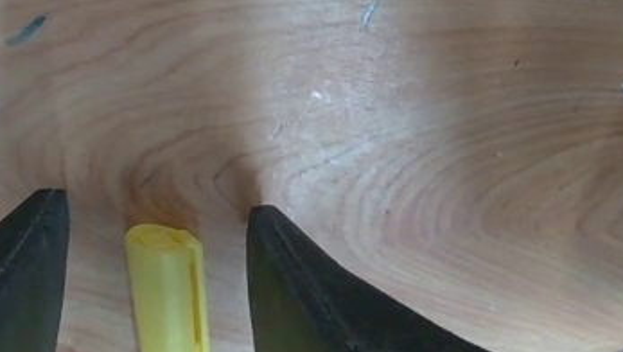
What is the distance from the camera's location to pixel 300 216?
15.7 centimetres

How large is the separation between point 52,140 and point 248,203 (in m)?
0.040

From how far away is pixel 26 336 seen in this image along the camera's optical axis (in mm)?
105

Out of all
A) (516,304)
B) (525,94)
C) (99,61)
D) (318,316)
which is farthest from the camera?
(516,304)

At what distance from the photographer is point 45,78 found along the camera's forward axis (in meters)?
0.133

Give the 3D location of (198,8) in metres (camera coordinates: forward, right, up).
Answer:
(0.134, -0.020, 0.029)

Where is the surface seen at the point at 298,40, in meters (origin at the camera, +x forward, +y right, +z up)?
(0.141, -0.003, 0.024)

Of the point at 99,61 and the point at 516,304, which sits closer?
the point at 99,61

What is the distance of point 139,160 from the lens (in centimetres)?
14.4

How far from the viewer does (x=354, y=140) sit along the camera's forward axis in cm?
15.2

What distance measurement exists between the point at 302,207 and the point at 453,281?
3.8 centimetres

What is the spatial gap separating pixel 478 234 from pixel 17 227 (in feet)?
0.307

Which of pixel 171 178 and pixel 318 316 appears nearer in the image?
pixel 318 316

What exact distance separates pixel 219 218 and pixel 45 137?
38mm

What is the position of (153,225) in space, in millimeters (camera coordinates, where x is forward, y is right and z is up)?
(149, -31, -10)

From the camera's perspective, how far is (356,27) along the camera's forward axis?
14.2 cm

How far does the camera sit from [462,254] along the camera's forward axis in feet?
0.554

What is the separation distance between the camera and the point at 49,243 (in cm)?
12.3

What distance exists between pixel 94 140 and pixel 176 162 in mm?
16

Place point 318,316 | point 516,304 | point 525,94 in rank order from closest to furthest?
point 318,316 < point 525,94 < point 516,304

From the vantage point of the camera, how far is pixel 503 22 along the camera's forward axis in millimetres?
148

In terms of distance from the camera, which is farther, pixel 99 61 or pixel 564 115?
pixel 564 115
